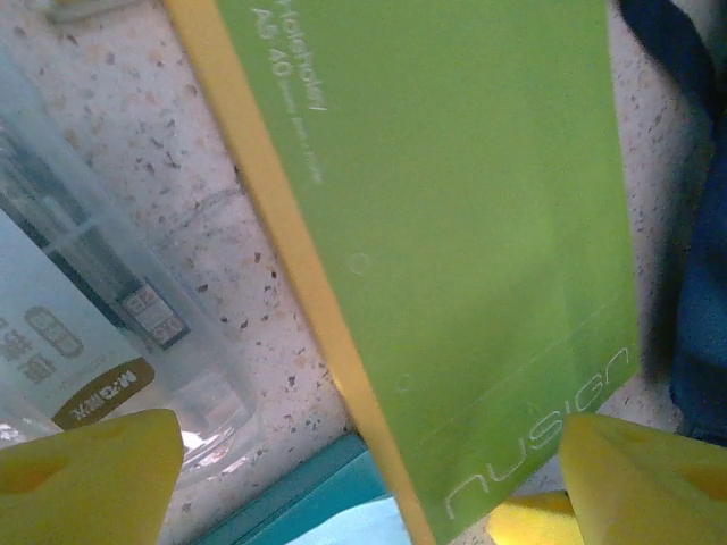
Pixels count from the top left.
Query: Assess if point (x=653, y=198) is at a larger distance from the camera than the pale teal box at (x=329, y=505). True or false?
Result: true
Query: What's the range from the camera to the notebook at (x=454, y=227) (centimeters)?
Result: 15.7 cm
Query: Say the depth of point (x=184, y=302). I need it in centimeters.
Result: 11.4 cm
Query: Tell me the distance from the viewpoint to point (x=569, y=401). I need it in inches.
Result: 8.3 in
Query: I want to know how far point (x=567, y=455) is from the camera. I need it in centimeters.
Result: 9.1 cm
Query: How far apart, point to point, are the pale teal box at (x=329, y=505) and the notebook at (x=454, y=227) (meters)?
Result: 0.101 m
